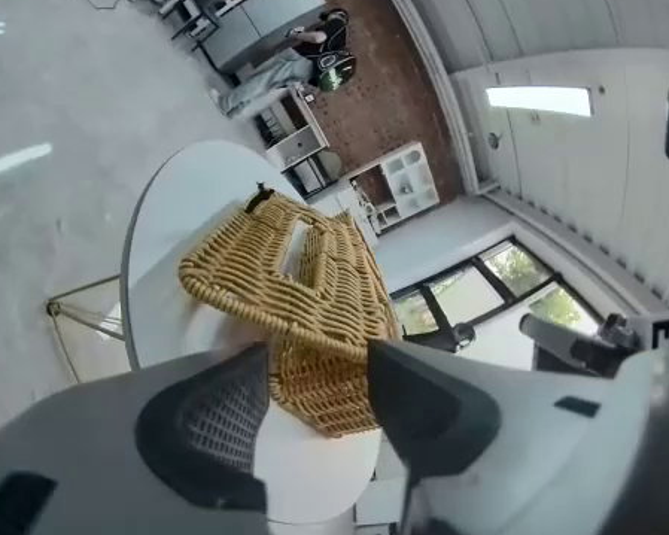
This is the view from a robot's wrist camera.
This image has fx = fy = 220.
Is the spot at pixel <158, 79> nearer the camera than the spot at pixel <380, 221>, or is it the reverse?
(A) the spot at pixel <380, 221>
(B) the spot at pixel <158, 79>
B

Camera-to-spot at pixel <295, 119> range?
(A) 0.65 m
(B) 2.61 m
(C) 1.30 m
B

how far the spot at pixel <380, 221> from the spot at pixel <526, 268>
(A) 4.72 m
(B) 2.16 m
B

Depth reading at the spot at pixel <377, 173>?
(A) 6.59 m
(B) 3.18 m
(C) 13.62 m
B

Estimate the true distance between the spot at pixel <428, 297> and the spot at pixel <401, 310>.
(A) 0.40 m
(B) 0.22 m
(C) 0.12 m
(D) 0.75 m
A

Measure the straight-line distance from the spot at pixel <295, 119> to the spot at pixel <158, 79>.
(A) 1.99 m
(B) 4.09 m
A

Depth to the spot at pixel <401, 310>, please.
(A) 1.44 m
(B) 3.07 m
B

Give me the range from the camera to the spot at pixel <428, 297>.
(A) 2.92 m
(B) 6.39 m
A

